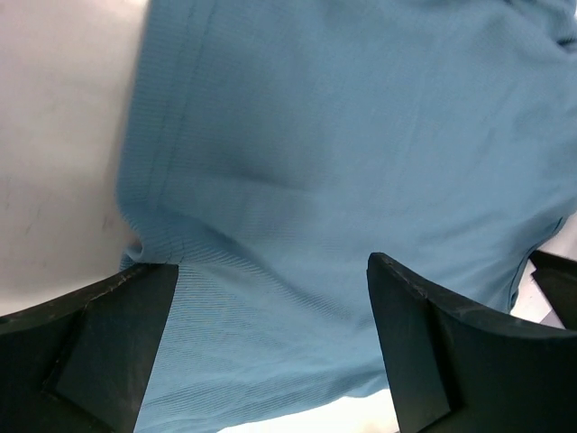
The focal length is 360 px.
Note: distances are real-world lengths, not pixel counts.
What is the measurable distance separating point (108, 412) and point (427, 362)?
8.6cm

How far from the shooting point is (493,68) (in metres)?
0.18

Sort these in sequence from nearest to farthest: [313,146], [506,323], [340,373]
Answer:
[506,323], [313,146], [340,373]

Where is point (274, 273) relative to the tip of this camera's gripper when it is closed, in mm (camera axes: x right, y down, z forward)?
(2, 11, 33)

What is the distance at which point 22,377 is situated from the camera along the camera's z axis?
6.5 cm

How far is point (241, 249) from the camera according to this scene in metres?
0.16

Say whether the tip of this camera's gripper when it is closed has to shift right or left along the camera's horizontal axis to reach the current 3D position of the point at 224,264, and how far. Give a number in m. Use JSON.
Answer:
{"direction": "left", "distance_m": 0.020}

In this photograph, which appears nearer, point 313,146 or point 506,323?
point 506,323

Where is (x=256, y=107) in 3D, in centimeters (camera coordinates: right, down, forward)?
(-0.9, -4.1, 12.9)

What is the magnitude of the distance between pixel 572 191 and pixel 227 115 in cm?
36.2

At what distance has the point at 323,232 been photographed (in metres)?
0.19

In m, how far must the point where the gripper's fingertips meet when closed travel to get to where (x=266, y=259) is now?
0.02

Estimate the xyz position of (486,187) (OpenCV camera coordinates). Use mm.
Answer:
(146, -23, 250)

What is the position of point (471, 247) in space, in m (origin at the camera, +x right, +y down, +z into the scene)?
(0.159, 0.023, 0.293)

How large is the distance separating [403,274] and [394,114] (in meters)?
0.09

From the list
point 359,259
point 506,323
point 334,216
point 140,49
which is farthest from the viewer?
point 359,259

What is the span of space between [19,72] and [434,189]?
0.680 ft

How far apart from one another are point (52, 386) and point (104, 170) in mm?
68

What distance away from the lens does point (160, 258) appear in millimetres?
137

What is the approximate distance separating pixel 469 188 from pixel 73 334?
24.1 centimetres

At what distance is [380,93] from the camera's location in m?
0.16

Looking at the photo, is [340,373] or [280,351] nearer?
[280,351]

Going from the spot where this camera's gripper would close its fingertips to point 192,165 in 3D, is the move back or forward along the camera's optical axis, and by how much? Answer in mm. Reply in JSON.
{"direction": "back", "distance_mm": 21}

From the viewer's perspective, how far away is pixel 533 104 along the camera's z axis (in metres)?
0.22

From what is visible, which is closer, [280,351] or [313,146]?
[313,146]

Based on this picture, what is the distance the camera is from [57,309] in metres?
0.08

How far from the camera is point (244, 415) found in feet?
0.81
